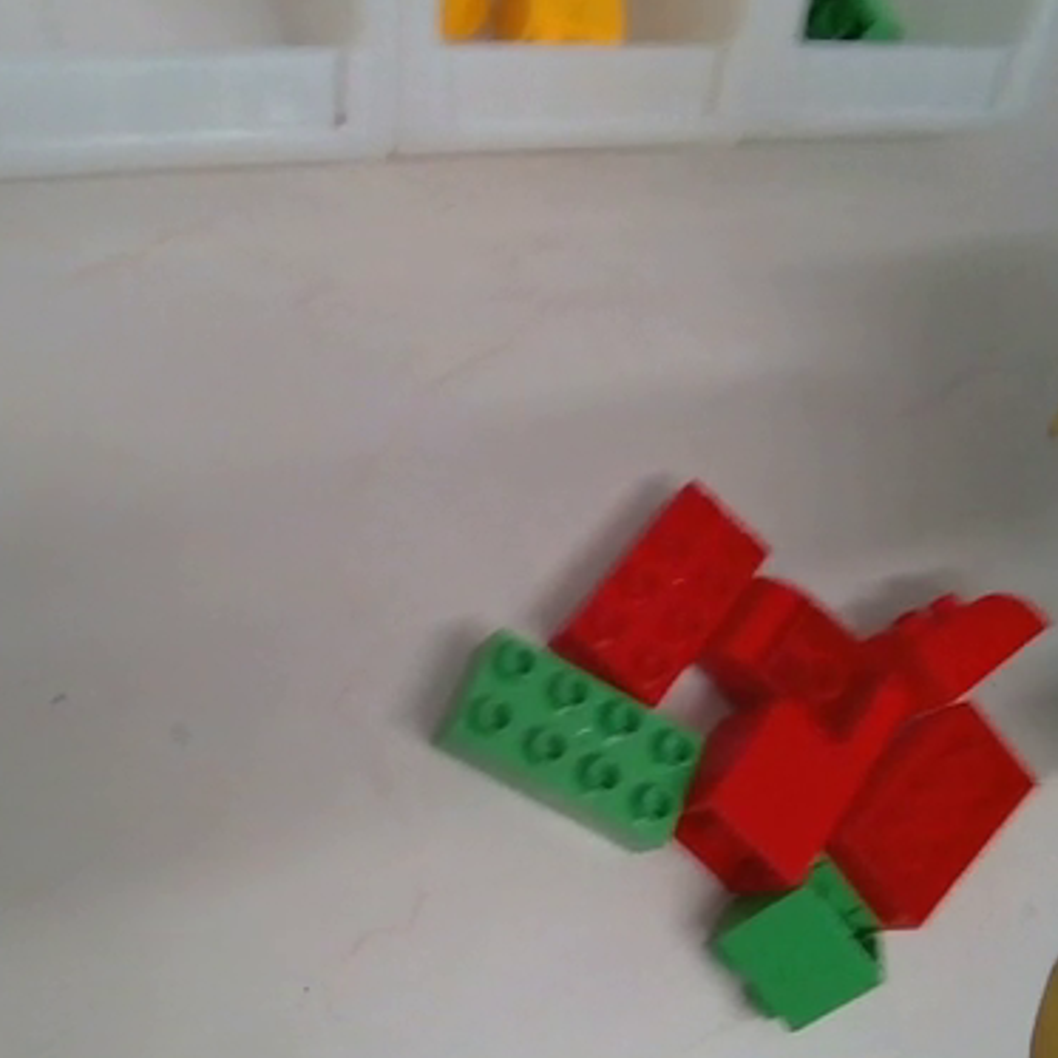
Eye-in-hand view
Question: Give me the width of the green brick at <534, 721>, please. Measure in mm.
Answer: 34 millimetres

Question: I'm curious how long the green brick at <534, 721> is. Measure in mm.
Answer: 64 millimetres

